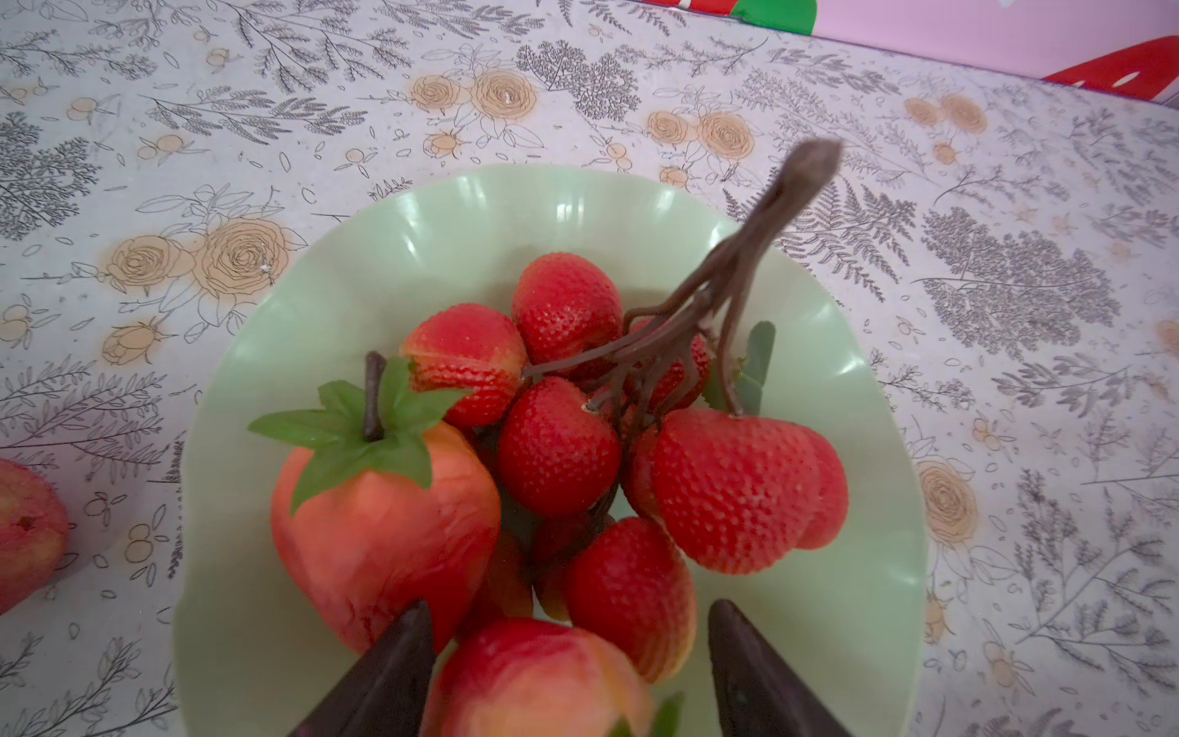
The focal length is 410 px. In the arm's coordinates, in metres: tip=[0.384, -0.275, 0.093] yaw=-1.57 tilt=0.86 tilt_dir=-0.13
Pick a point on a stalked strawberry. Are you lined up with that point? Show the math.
Stalked strawberry: at (464, 349)
Going straight down, the gripper lands at: (571, 621)
Error right in the picture ≈ -0.030 m
Error up in the picture ≈ 0.062 m
Picture right, in the arm's axes = (cos(yaw), sin(yaw)) = (cos(-1.57), sin(-1.57)) = (0.001, -1.000)
Picture up, in the arm's axes = (-sin(yaw), cos(yaw)) = (1.000, 0.001)
Move = error right * picture right + error up * picture up = -0.030 * (0.001, -1.000) + 0.062 * (1.000, 0.001) = (0.062, 0.030) m
Target = tip + move = (0.384, -0.275) + (0.062, 0.030) = (0.446, -0.245) m
Distance to move = sqrt(0.062^2 + 0.030^2) = 0.069 m
Lined up (within 0.02 m)? 0.069 >= 0.02, so no
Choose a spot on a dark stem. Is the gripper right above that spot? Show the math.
Dark stem: at (374, 362)
Going straight down, the gripper lands at: (571, 621)
Error right in the picture ≈ -0.053 m
Error up in the picture ≈ 0.058 m
Picture right, in the arm's axes = (cos(yaw), sin(yaw)) = (cos(-1.57), sin(-1.57)) = (0.001, -1.000)
Picture up, in the arm's axes = (-sin(yaw), cos(yaw)) = (1.000, 0.001)
Move = error right * picture right + error up * picture up = -0.053 * (0.001, -1.000) + 0.058 * (1.000, 0.001) = (0.058, 0.053) m
Target = tip + move = (0.384, -0.275) + (0.058, 0.053) = (0.442, -0.222) m
Distance to move = sqrt(0.058^2 + 0.053^2) = 0.079 m
Lined up (within 0.02 m)? 0.079 >= 0.02, so no
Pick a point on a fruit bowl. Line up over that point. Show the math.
Fruit bowl: at (439, 247)
Going straight down, the gripper lands at: (571, 621)
Error right in the picture ≈ -0.047 m
Error up in the picture ≈ 0.117 m
Picture right, in the arm's axes = (cos(yaw), sin(yaw)) = (cos(-1.57), sin(-1.57)) = (0.001, -1.000)
Picture up, in the arm's axes = (-sin(yaw), cos(yaw)) = (1.000, 0.001)
Move = error right * picture right + error up * picture up = -0.047 * (0.001, -1.000) + 0.117 * (1.000, 0.001) = (0.117, 0.047) m
Target = tip + move = (0.384, -0.275) + (0.117, 0.047) = (0.501, -0.228) m
Distance to move = sqrt(0.117^2 + 0.047^2) = 0.126 m
Lined up before the move (within 0.02 m)? 0.126 >= 0.02, so no
